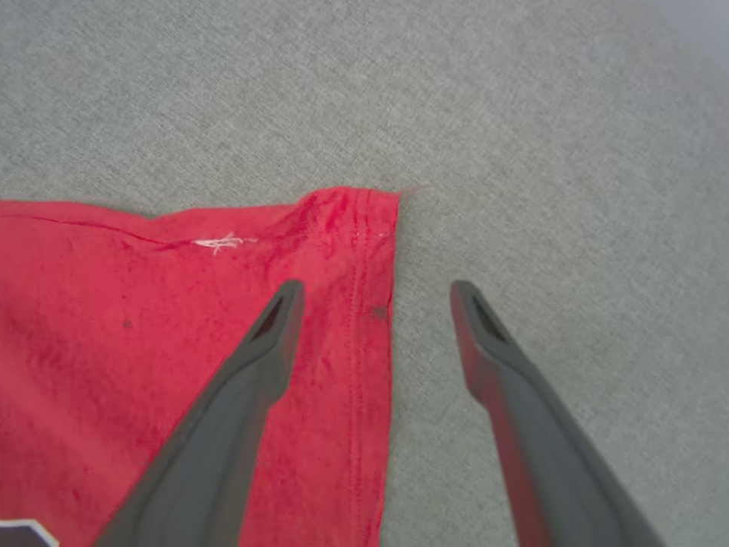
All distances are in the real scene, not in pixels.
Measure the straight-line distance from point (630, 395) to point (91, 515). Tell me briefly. I'd say 26.0 cm.
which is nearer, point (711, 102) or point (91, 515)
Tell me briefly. The closer one is point (91, 515).
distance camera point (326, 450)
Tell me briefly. I'd estimate 16.9 cm.
